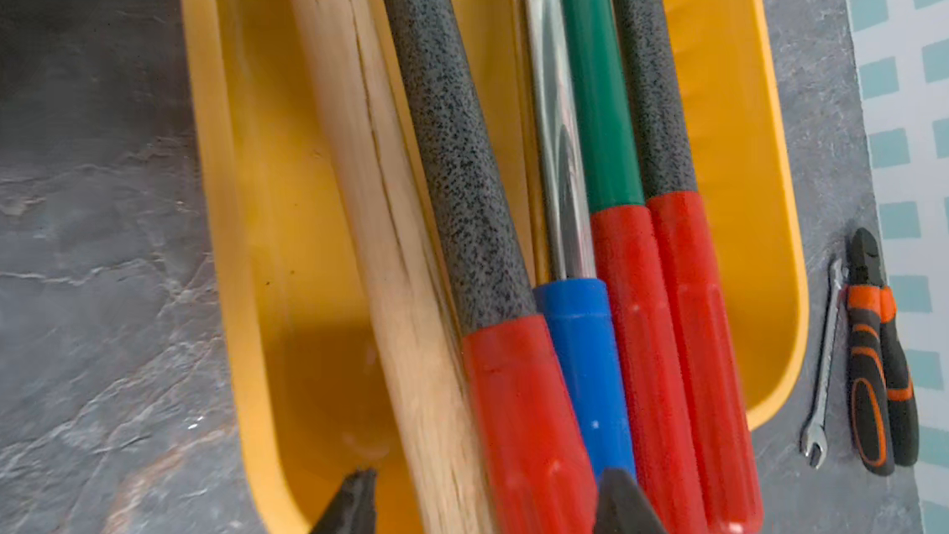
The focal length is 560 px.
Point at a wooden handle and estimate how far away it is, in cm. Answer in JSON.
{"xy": [339, 56], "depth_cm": 17.6}
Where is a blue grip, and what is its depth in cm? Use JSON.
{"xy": [587, 371], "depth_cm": 17.6}
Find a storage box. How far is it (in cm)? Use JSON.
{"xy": [280, 228], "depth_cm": 21.2}
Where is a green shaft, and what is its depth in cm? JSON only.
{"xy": [587, 56], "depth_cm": 23.2}
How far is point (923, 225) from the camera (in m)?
0.486
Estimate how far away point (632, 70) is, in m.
0.242
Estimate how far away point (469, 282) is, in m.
0.160
